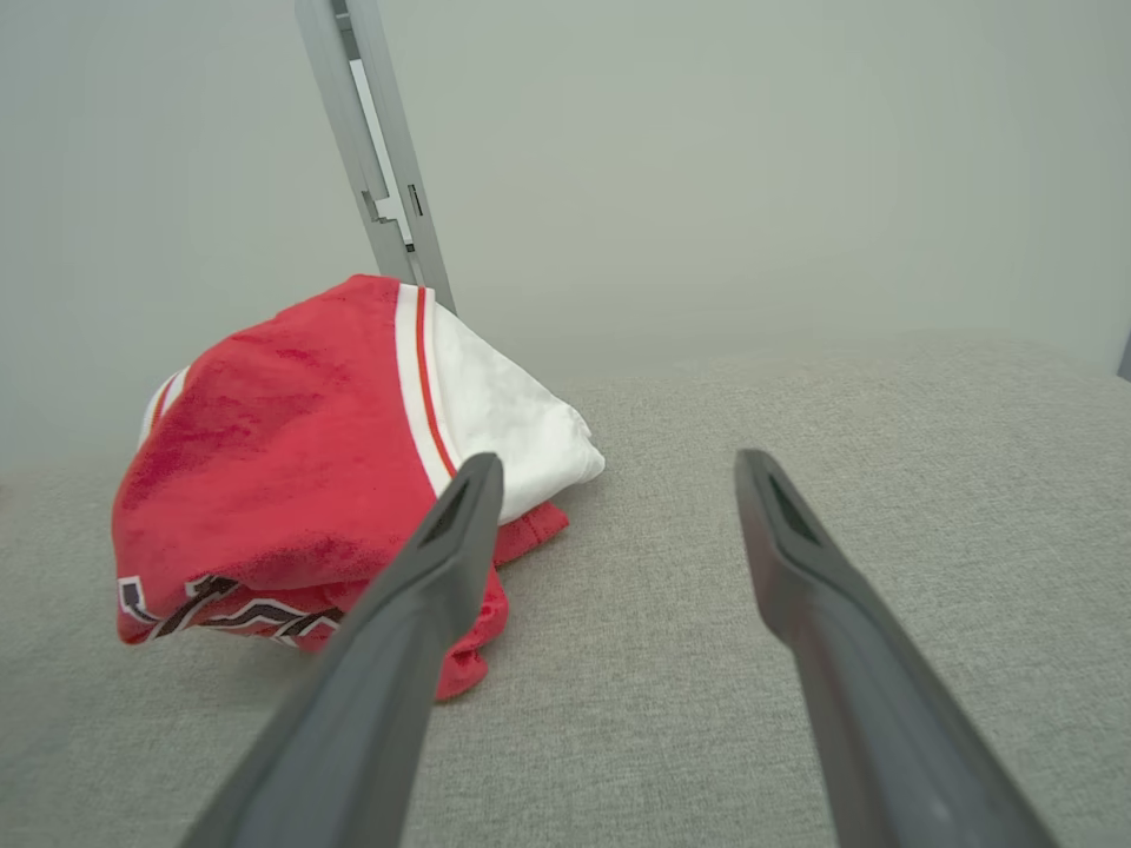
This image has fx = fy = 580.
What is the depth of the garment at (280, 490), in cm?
23.3
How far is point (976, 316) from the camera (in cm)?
76.5
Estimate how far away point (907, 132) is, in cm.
65.7
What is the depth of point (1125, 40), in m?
0.616
